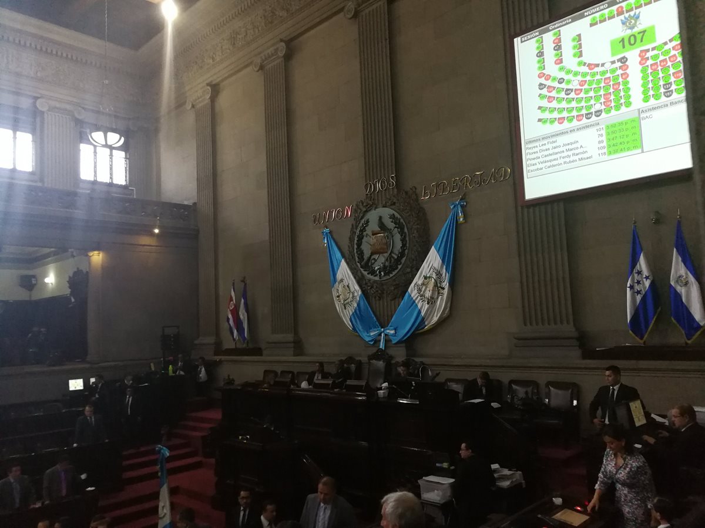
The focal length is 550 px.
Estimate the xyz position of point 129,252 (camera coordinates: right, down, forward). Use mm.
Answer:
(-5624, -289, 13758)

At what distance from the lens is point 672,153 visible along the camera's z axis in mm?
6668

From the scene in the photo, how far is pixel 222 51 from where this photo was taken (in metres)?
14.6

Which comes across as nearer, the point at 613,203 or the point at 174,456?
the point at 613,203

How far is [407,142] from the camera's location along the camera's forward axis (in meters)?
10.3

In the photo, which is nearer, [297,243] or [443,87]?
[443,87]

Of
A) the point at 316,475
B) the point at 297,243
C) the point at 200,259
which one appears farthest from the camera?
the point at 200,259

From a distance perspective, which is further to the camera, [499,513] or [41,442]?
[41,442]

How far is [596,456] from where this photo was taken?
5.15 metres

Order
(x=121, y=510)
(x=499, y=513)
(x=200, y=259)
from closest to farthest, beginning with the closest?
1. (x=499, y=513)
2. (x=121, y=510)
3. (x=200, y=259)

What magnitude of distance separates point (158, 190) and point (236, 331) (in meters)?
6.38

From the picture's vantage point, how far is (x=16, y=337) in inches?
523

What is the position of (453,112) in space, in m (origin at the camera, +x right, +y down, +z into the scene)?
(1.77, -2.65, 9.51)

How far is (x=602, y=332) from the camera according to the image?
24.9 feet

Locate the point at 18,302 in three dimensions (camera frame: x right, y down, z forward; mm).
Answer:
(-9056, 1043, 14789)

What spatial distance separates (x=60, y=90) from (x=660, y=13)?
1496 centimetres

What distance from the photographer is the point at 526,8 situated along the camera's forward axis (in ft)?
27.8

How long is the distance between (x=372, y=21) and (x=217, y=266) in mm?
7351

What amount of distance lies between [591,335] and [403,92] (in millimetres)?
5580

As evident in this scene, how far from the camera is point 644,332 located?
6.97m

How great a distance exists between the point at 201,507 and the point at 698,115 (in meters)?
7.62

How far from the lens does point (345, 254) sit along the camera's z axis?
11180mm

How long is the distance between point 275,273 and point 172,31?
819 centimetres
